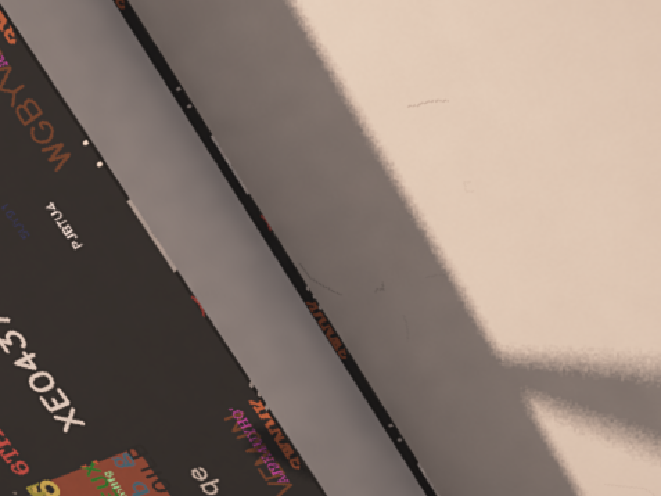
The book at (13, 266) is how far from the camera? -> 12 centimetres
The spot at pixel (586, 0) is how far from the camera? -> 12 centimetres
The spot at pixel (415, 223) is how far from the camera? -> 14 centimetres
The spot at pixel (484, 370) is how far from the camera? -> 15 centimetres
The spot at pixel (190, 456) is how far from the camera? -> 13 centimetres
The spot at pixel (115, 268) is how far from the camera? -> 12 centimetres
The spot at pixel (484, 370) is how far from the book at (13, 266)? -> 8 centimetres
